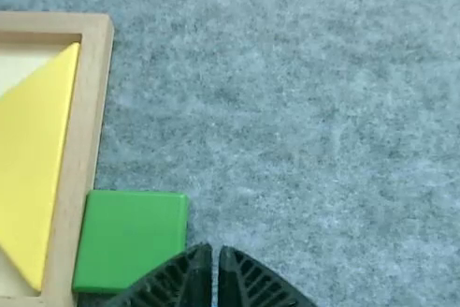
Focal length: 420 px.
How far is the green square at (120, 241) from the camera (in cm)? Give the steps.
Real size ≈ 3.6 cm
Opposite edges: (80, 240), (185, 244)
Apparent size = √((185 − 80)² + (244 − 240)²) = 105 px
Distance = focal length × real size / apparent size = 420 × 3.6 / 105 = 14.4 cm
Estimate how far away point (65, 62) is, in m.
0.165
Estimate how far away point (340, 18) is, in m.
0.182
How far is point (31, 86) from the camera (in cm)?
16.1
